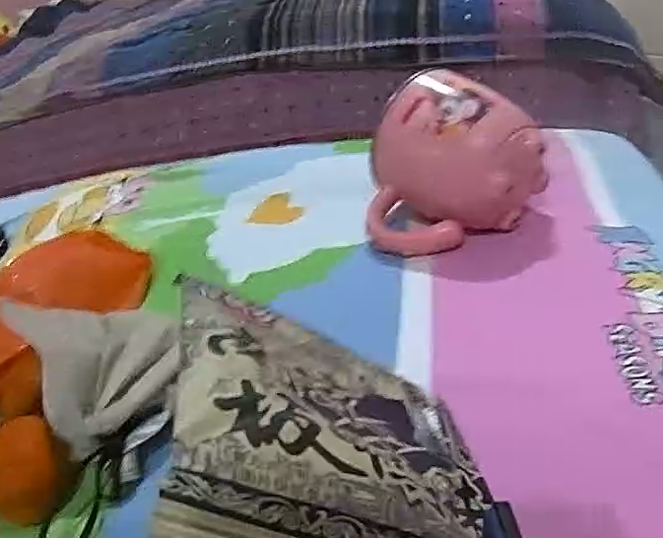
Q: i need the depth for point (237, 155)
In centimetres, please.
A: Approx. 44.1 cm
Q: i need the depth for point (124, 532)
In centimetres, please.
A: Approx. 18.4 cm
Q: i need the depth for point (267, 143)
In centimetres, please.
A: Approx. 112.0 cm
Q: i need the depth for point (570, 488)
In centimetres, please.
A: Approx. 17.0 cm
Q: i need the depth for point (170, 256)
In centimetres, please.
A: Approx. 34.4 cm
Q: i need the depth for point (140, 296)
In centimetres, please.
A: Approx. 31.1 cm
